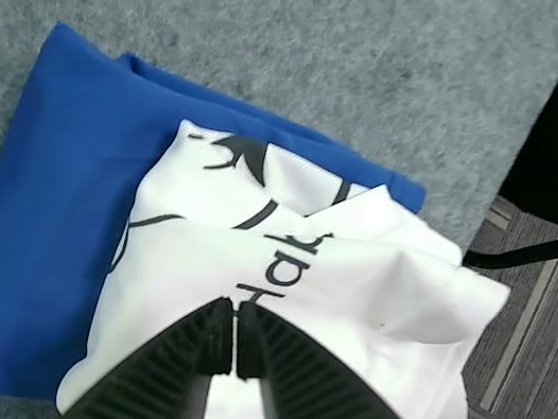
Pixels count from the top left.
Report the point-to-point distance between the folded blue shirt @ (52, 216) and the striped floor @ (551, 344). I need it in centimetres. around 136.7 cm
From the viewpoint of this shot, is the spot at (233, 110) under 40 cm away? yes
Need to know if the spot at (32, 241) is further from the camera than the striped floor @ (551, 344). no
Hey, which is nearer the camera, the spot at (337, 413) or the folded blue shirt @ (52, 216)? the spot at (337, 413)
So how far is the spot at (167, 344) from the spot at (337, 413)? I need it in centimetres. around 4.0 cm
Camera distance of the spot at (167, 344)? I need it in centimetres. around 10.4 cm
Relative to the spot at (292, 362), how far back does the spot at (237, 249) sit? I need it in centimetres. around 9.5 cm
